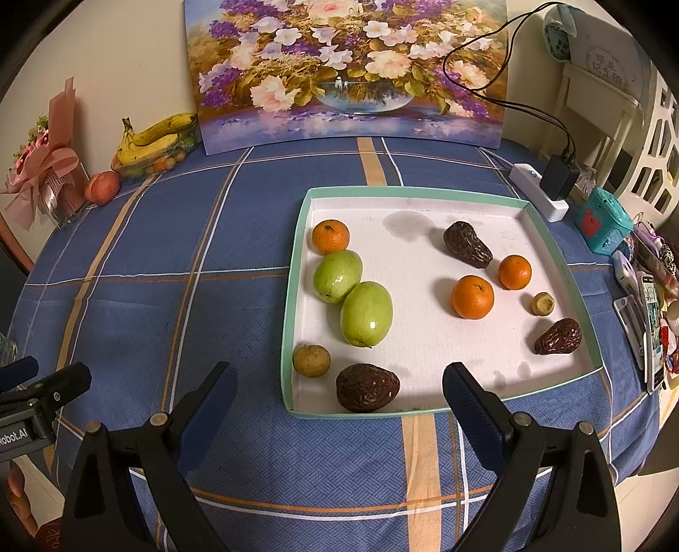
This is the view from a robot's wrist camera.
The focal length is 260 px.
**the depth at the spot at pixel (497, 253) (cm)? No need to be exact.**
Approx. 25 centimeters.

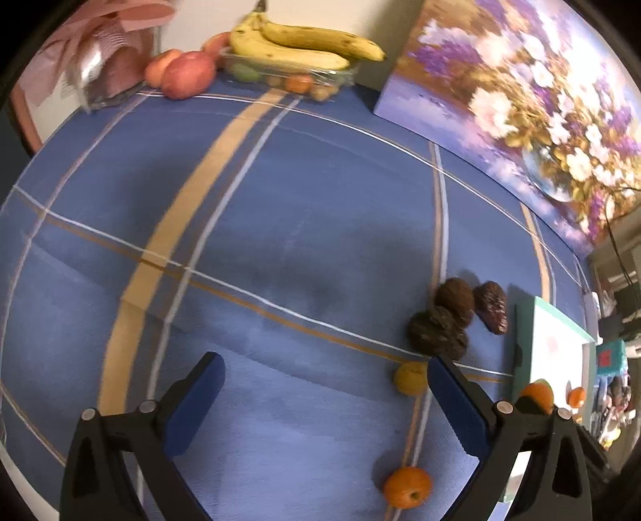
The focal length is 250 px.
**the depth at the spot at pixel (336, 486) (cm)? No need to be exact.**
Approx. 13 centimeters.

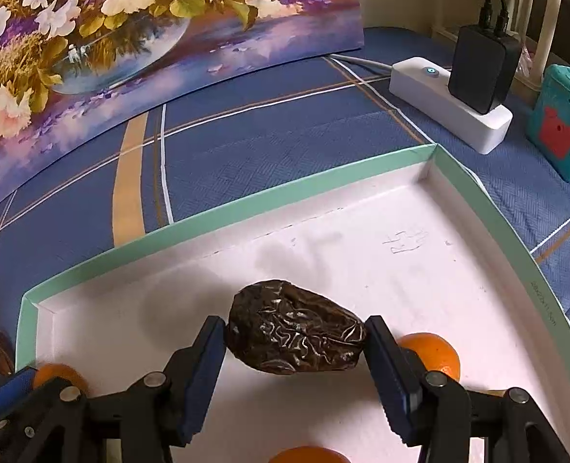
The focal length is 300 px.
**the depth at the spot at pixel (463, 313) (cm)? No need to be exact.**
Approx. 13 centimeters.

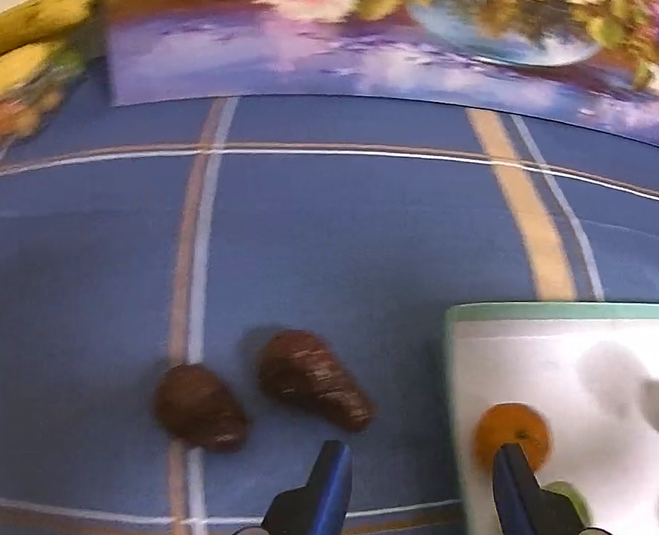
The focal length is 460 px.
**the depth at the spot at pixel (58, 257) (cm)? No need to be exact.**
Approx. 25 centimeters.

